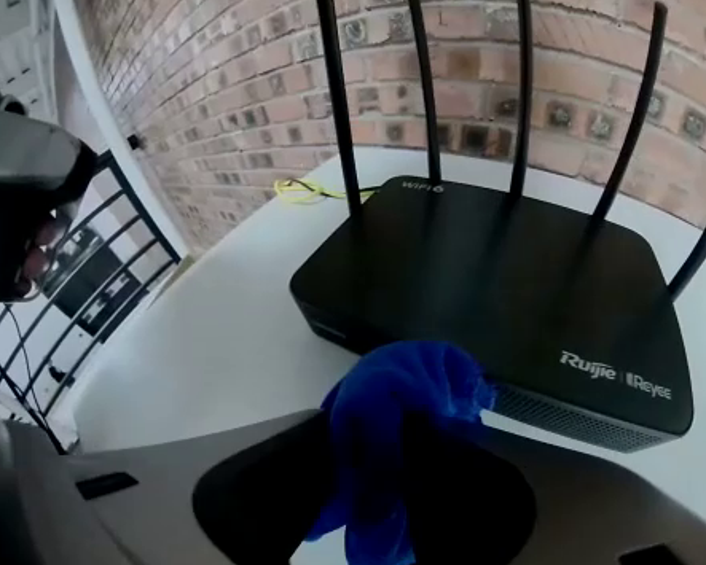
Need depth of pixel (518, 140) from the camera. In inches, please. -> around 6.4 inches
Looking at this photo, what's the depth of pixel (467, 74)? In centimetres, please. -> around 27.5 centimetres
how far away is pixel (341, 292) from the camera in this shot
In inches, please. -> around 5.7 inches
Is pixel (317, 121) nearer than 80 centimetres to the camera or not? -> yes
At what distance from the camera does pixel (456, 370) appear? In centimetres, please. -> around 10.0 centimetres
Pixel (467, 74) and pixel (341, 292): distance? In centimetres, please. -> around 39.2 centimetres
